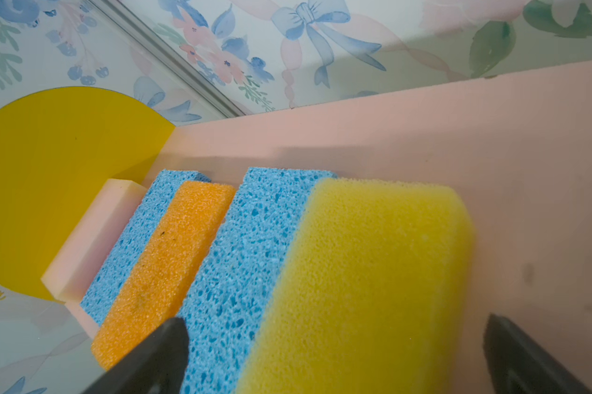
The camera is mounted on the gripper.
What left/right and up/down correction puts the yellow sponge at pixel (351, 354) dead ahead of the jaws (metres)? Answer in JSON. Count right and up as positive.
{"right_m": 0.006, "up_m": -0.009}
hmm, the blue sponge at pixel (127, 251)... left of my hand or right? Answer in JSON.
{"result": "left"}
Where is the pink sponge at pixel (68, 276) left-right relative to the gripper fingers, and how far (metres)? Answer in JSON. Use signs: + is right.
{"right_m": -0.219}
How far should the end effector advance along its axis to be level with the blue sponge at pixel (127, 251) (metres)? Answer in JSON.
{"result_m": 0.135}
